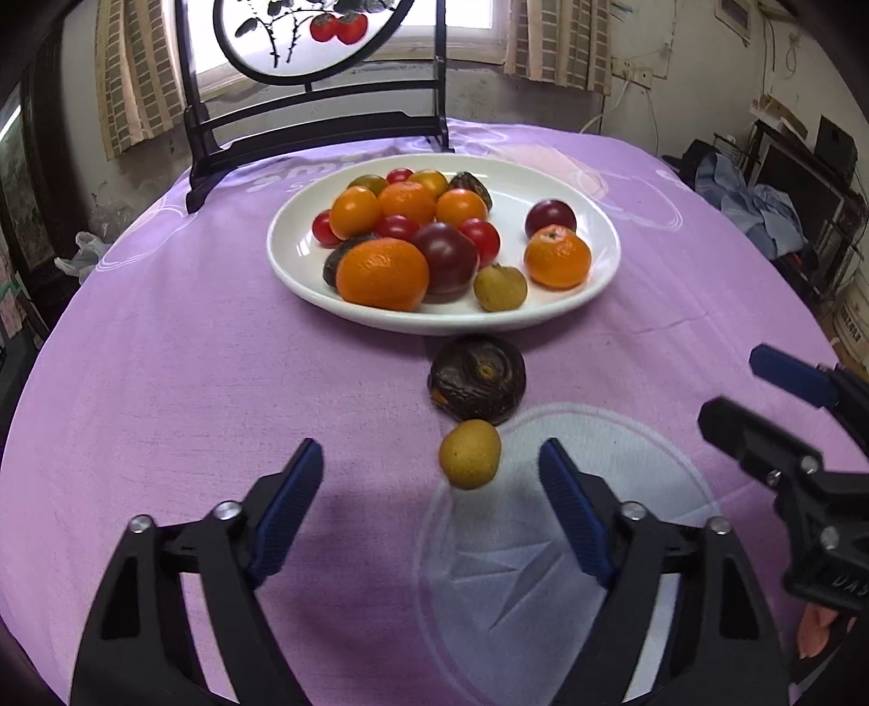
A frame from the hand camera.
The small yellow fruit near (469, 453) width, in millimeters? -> 25 mm
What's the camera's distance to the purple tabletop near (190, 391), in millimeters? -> 157 mm
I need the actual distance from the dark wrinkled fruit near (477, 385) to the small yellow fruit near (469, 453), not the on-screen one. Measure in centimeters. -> 3.0 cm
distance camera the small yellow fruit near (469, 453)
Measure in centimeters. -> 12.3 cm
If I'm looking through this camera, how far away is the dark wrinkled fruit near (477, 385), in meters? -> 0.140 m
